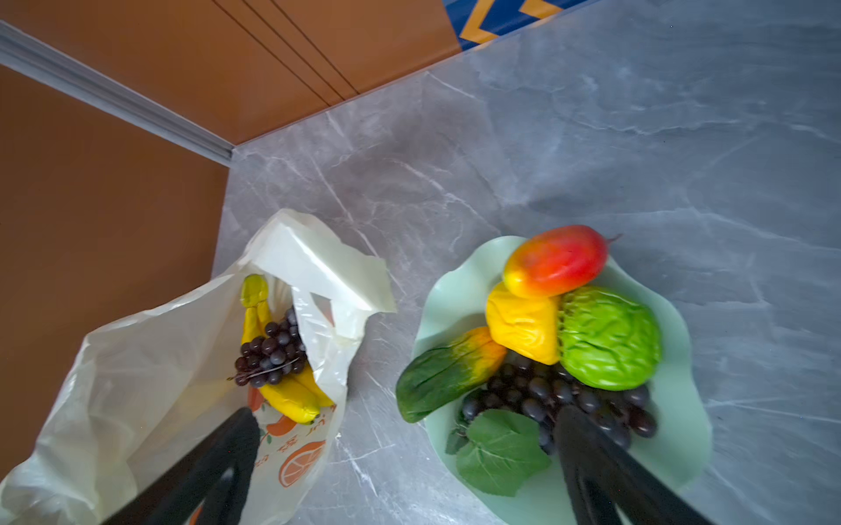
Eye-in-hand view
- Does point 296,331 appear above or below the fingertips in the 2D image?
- Above.
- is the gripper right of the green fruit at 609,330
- No.
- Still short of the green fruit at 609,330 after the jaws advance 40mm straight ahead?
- Yes.
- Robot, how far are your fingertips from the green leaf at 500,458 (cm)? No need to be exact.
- Approx. 19cm.
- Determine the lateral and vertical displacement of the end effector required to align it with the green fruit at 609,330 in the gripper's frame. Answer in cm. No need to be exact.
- 14cm to the right and 5cm down.
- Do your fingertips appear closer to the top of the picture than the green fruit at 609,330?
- No.
